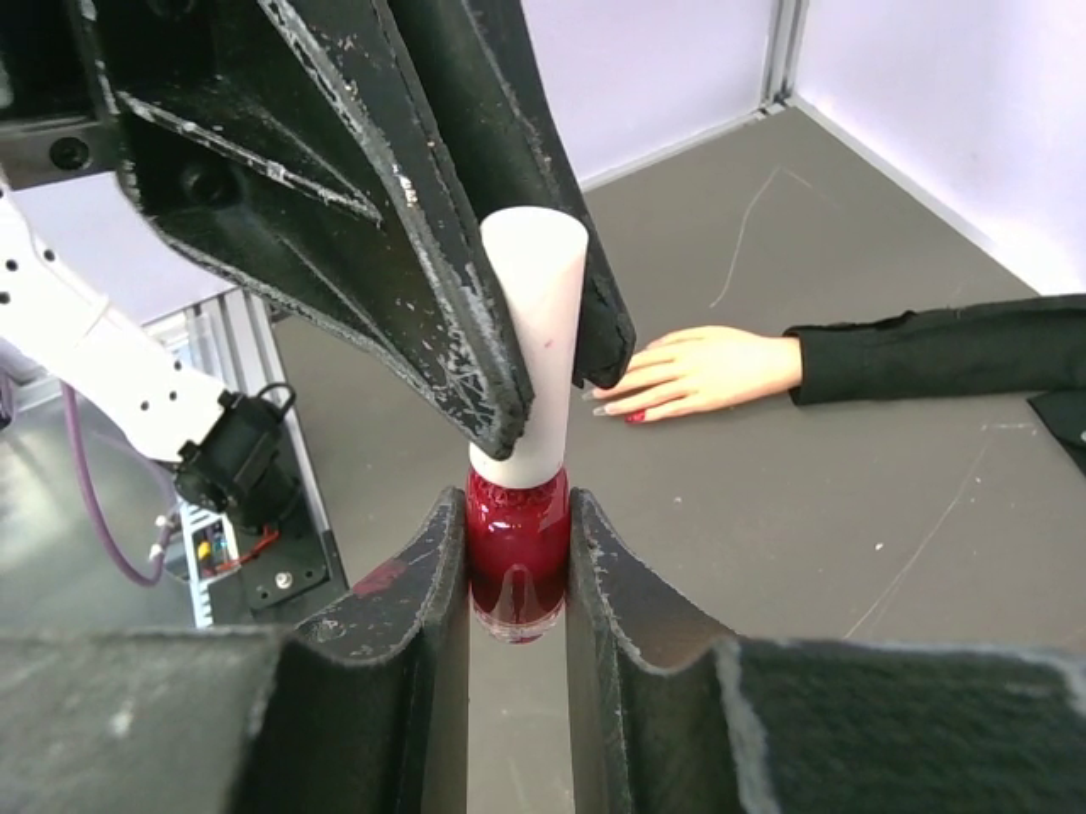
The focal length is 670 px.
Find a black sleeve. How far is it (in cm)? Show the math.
Pixel: (1020, 346)
Edge pixels: (935, 310), (940, 396)
Size in pixels = sqrt((940 - 935)^2 + (396 - 310)^2) = 86 px
Physical size: about 7.8 cm
Depth = focal length * physical size / size in pixels = 670 * 7.8 / 86 = 60.8 cm
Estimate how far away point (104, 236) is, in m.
0.682
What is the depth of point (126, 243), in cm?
69.7
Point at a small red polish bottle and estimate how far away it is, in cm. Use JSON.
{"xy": [518, 496], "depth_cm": 11.6}
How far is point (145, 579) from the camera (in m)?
0.573
